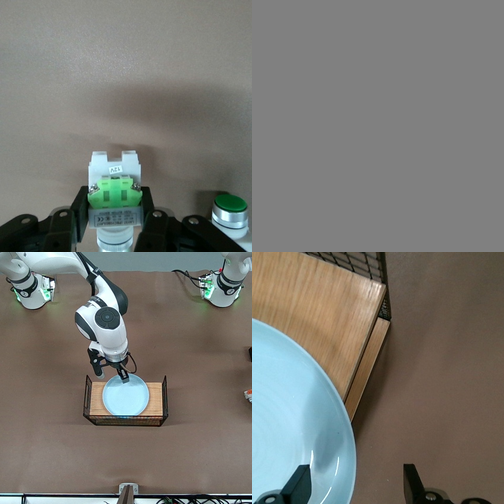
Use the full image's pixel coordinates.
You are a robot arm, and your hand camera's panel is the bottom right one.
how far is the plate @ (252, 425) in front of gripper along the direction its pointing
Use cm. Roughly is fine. 1
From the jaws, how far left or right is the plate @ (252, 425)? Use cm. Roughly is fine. 8 left
